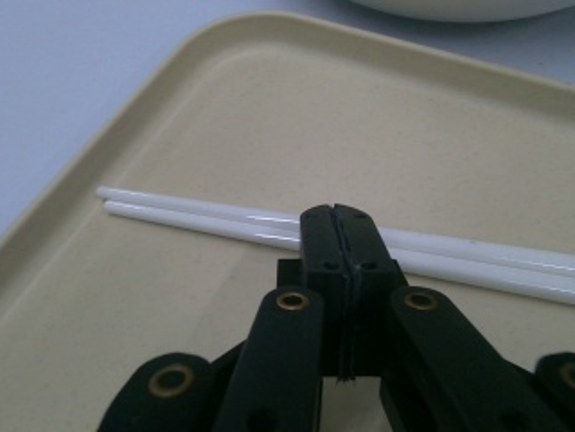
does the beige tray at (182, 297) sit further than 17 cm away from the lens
no
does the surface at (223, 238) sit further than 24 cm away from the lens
no
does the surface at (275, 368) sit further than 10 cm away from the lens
no
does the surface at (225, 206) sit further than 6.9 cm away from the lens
yes
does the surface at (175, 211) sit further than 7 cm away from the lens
yes
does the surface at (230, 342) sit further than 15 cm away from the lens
no
